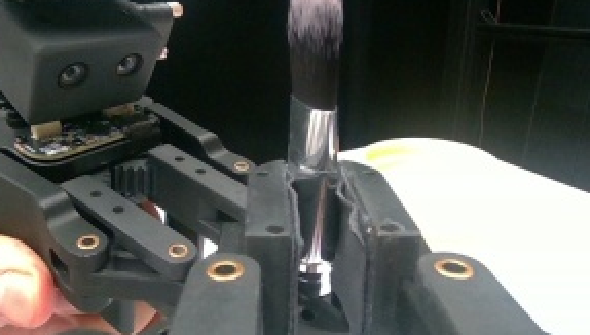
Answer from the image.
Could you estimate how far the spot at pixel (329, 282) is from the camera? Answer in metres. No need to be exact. I'd estimate 0.10 metres.
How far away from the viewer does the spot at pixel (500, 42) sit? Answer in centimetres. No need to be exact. About 136 centimetres from the camera.
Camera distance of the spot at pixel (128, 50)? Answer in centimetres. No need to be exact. Around 14 centimetres.
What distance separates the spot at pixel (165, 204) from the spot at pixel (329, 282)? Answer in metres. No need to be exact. Just about 0.08 metres.
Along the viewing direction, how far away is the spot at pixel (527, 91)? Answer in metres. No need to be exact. 1.37 metres, roughly.
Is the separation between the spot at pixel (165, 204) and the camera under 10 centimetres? No
